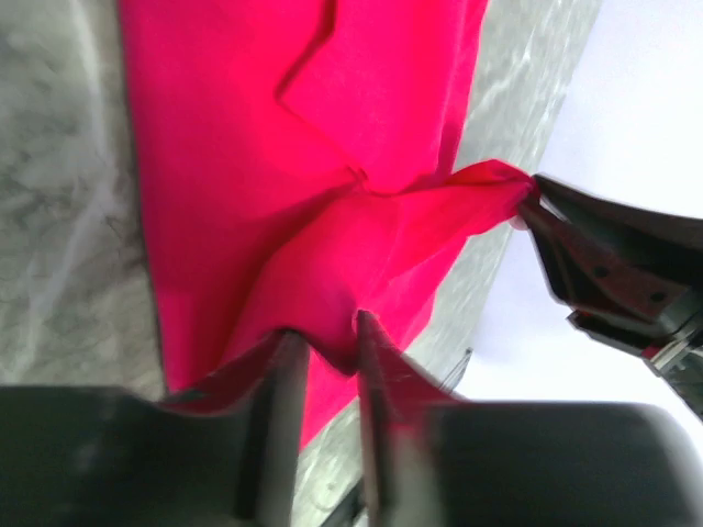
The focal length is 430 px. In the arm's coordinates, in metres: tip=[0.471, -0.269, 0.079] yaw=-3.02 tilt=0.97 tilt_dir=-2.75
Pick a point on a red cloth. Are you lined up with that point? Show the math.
Red cloth: pixel (299, 123)
Where the gripper would land if it went straight down: (294, 297)
Offset right in the image ≈ 0.039 m
Offset up in the image ≈ 0.048 m
Image right, in the arm's axes = (cos(yaw), sin(yaw)) = (cos(-3.02), sin(-3.02)) = (-0.993, -0.121)
Image up, in the arm's axes = (-sin(yaw), cos(yaw)) = (0.121, -0.993)
Move = offset right * image right + offset up * image up = 0.039 * (-0.993, -0.121) + 0.048 * (0.121, -0.993) = (-0.033, -0.052) m
New position = tip + move = (0.471, -0.269) + (-0.033, -0.052) = (0.438, -0.321) m
Length of the move = sqrt((-0.033)^2 + (-0.052)^2) = 0.062 m
Lined up (within 0.02 m)? 0.062 >= 0.02, so no
